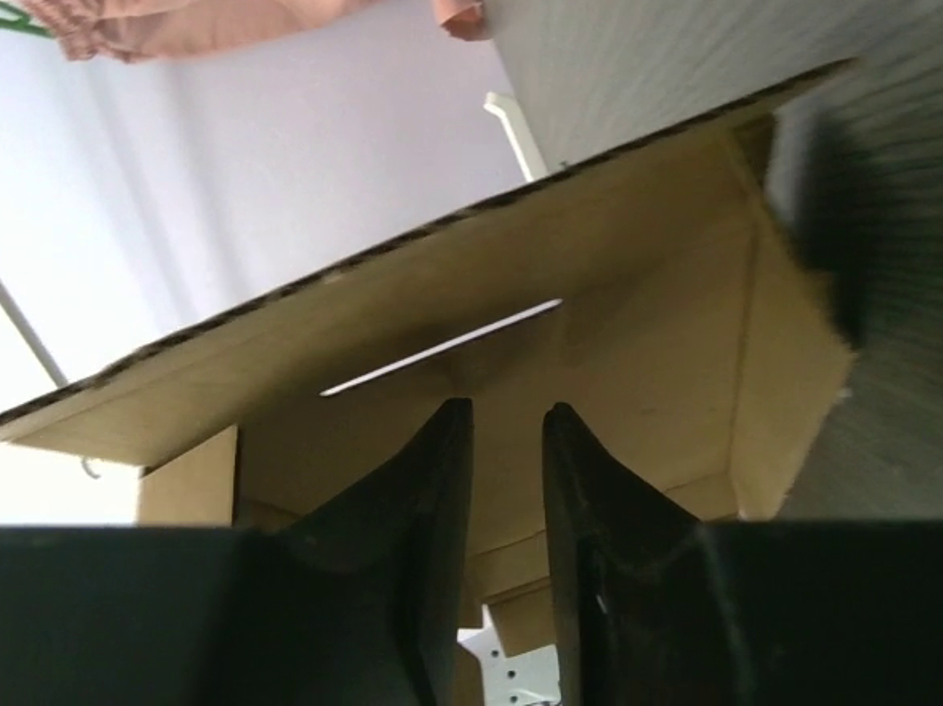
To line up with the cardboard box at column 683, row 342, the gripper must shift right.
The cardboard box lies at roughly 134 mm from the camera.
